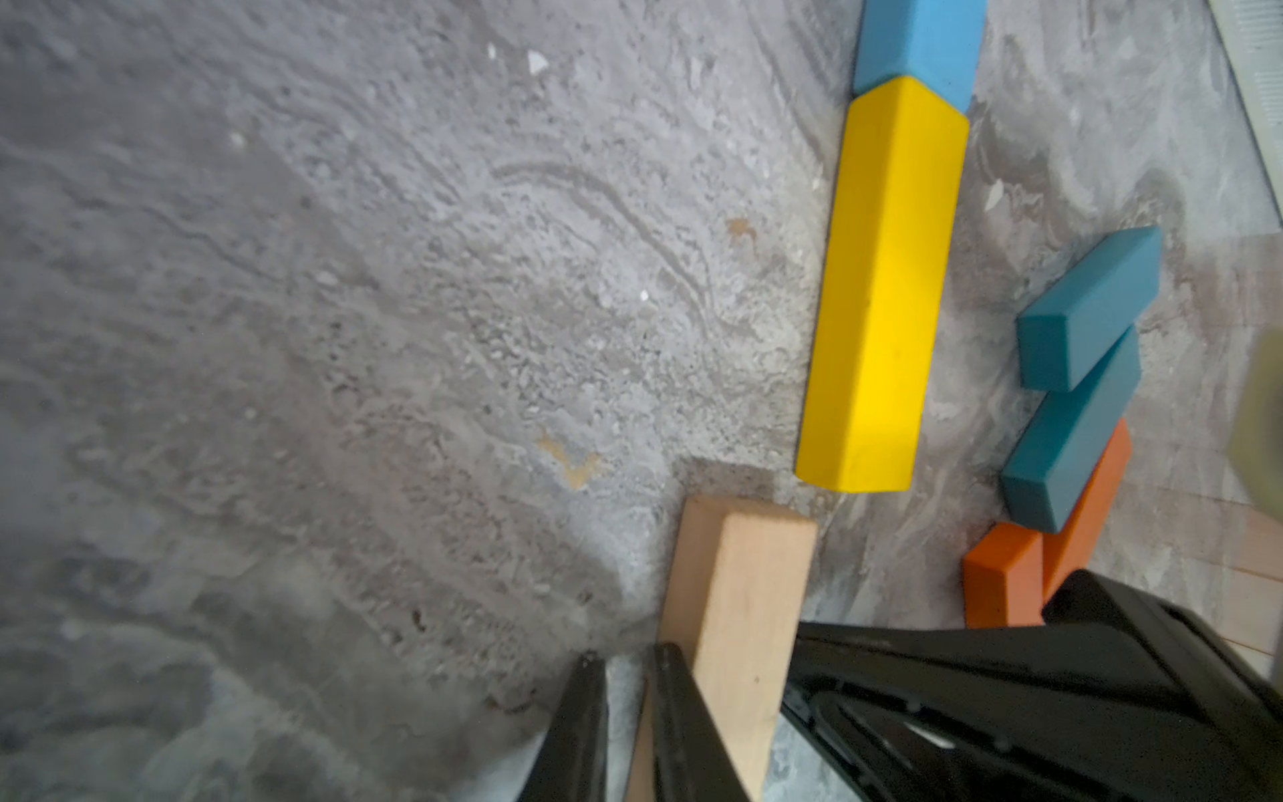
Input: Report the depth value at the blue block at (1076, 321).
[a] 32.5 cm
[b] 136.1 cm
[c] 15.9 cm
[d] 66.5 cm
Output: [c]
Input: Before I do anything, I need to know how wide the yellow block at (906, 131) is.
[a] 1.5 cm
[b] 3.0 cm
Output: [b]
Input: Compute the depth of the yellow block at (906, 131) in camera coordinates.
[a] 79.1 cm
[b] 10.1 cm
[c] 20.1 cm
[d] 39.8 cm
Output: [b]
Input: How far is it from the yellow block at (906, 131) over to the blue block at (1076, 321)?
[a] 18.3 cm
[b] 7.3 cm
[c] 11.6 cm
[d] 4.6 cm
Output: [c]
